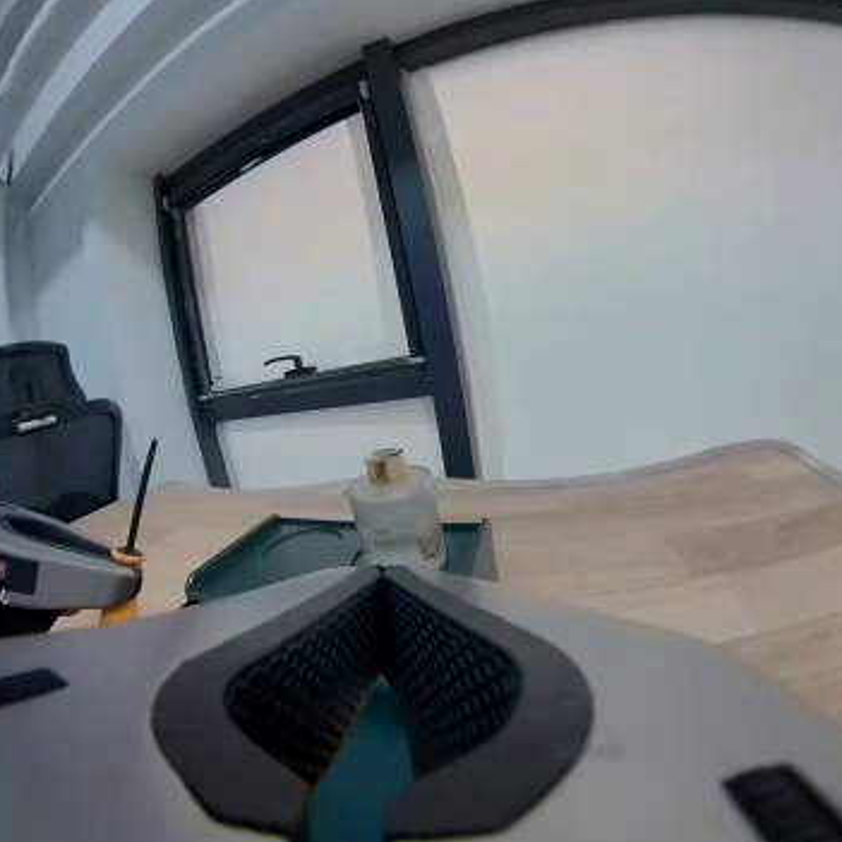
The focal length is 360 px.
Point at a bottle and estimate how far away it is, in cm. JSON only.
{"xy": [392, 500], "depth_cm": 24.4}
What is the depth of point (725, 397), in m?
0.67
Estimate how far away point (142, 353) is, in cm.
101.5
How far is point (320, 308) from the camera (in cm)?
99.3
